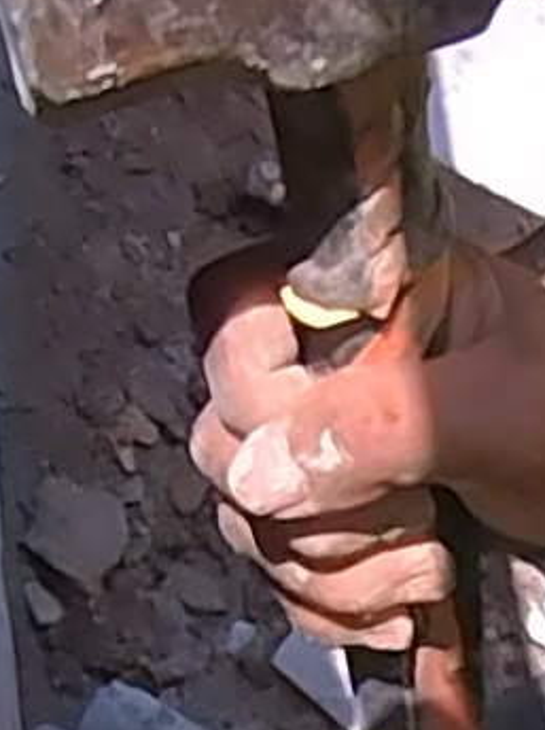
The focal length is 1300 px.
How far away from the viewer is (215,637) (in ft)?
3.310

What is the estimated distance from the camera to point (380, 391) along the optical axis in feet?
0.809

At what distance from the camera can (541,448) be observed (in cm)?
25.3

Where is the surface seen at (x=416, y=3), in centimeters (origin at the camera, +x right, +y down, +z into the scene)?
(2.2, -5.5, 19.8)

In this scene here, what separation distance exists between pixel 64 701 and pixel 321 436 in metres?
0.723

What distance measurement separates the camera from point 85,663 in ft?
3.066

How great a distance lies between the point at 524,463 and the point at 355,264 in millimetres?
50

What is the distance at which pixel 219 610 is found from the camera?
1019 millimetres

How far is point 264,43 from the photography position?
19.4 centimetres

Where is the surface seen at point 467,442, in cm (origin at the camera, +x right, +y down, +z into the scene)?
(3.6, 1.4, 24.9)

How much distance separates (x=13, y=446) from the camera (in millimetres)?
983

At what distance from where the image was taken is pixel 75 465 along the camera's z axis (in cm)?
99.7

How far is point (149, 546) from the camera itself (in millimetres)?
996

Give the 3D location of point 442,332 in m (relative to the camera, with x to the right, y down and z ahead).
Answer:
(0.033, -0.007, 0.262)

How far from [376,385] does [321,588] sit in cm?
5.7
